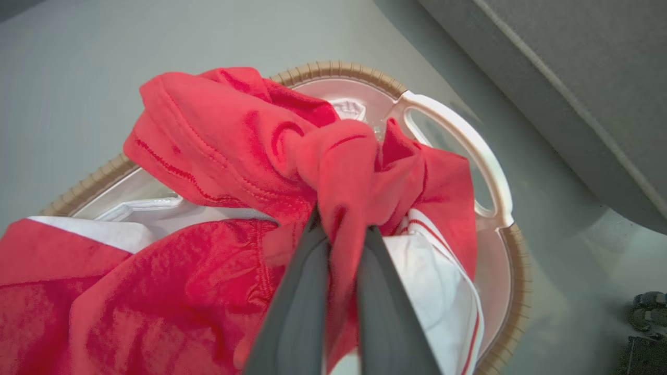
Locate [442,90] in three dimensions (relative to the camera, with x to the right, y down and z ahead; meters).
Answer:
(0.159, -0.130, 0.373)

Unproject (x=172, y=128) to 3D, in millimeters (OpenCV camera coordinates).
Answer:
(-87, -27, 134)

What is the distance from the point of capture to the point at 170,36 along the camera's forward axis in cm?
33.8

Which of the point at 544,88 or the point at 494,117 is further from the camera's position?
the point at 494,117

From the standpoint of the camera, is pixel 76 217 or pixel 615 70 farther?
pixel 615 70

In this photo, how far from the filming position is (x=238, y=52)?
0.346 m

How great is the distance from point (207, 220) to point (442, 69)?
1.245ft

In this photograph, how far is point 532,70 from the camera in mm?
266

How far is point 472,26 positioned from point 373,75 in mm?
200

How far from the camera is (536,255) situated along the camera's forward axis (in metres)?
0.332

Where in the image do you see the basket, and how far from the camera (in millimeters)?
(471, 143), 162 millimeters

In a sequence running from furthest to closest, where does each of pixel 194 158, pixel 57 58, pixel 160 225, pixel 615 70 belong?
1. pixel 57 58
2. pixel 615 70
3. pixel 160 225
4. pixel 194 158

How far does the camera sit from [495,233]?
0.594 ft

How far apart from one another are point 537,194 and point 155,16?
59.4cm

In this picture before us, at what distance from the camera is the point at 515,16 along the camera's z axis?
0.807 ft

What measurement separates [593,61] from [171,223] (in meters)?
0.380

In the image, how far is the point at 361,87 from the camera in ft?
0.647

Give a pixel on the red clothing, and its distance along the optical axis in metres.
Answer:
(224, 140), 0.124 metres

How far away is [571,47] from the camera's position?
22.3 cm
